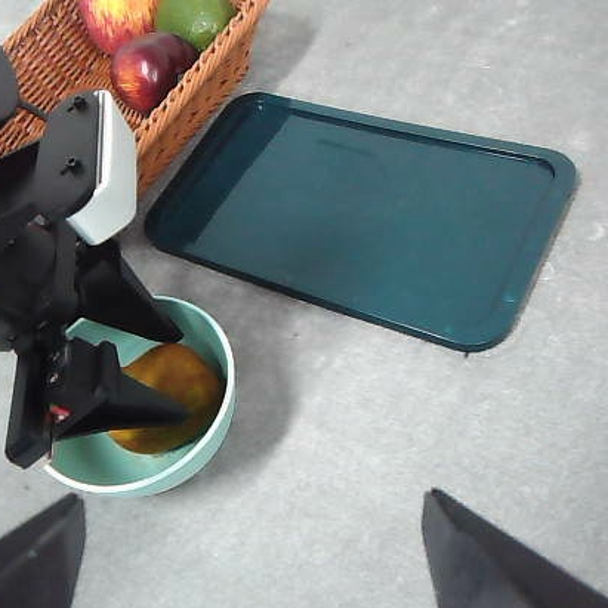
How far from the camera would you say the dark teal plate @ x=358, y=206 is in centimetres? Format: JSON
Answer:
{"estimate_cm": 45.8}
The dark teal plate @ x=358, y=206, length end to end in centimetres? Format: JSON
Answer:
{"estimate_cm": 26.8}
